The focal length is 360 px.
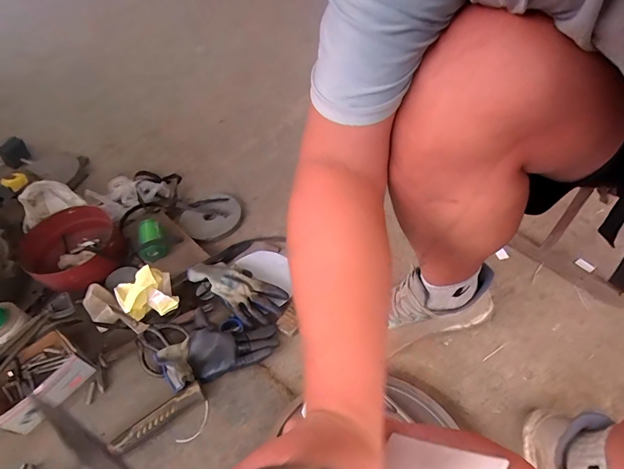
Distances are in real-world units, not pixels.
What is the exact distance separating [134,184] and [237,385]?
71.2 centimetres

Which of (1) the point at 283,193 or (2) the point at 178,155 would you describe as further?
(2) the point at 178,155

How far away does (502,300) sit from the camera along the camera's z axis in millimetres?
734

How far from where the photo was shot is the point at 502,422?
58.5cm

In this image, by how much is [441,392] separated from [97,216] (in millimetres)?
929

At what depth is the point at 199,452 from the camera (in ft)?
1.954

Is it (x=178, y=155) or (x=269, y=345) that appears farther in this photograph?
(x=178, y=155)

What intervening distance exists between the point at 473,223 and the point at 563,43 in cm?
17.0

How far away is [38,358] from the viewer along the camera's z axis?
73.9 centimetres

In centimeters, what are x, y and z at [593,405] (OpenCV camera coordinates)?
(46.6, 28.3, 59.7)

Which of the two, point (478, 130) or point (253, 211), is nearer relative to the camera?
point (478, 130)

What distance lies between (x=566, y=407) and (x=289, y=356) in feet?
1.565

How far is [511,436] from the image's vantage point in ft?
1.865

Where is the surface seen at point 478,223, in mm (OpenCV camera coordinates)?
(166, -11, 360)

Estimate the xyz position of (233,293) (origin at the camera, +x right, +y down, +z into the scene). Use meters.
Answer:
(-0.168, 0.127, 0.774)

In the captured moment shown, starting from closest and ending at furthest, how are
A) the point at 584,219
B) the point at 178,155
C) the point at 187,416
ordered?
the point at 187,416 → the point at 584,219 → the point at 178,155

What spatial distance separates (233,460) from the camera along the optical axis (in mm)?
580

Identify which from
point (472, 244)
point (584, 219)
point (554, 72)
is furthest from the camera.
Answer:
point (584, 219)

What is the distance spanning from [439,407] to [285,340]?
11.80 inches

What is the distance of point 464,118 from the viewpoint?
26.2cm

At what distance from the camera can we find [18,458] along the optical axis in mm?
627

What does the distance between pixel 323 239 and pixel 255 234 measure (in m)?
0.635

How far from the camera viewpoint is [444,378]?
0.650m
